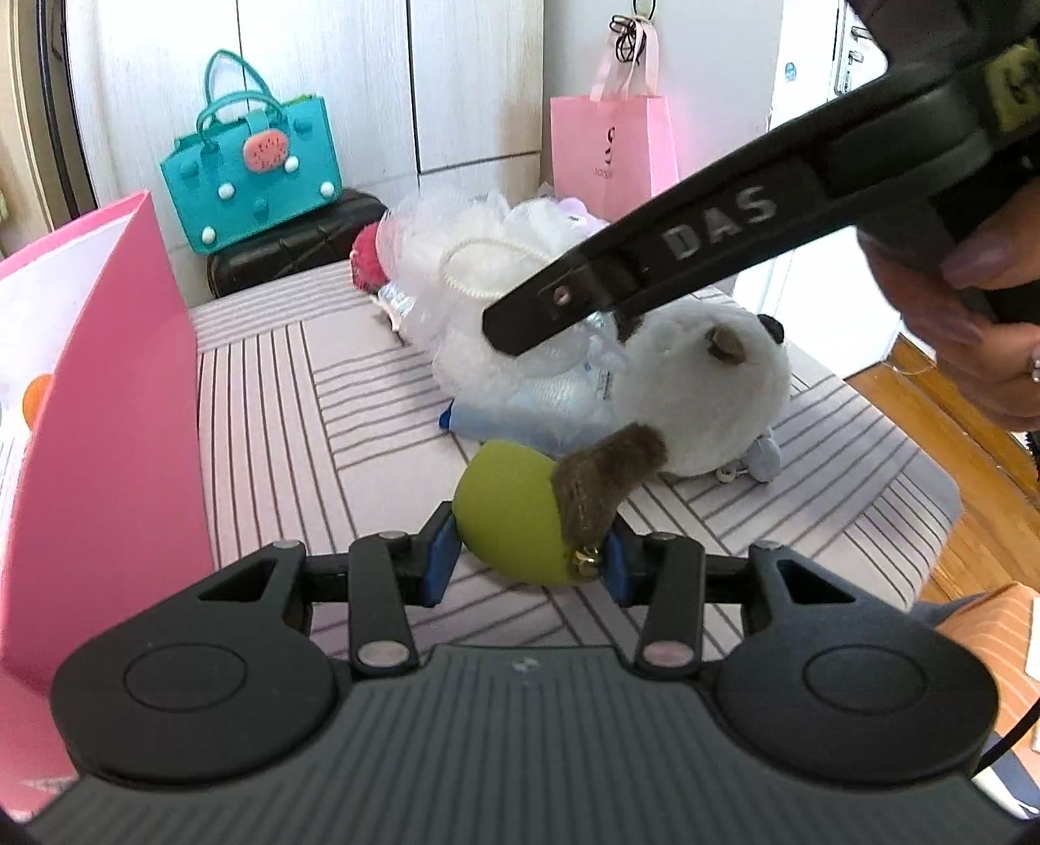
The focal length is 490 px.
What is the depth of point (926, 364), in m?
1.22
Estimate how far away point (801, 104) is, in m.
0.58
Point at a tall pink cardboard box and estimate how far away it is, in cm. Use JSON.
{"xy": [114, 356], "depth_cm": 11.9}
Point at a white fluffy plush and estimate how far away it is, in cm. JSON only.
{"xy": [709, 406], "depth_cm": 15.4}
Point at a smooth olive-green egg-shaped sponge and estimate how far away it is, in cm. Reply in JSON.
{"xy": [507, 517], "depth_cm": 14.1}
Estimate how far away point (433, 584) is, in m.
0.11
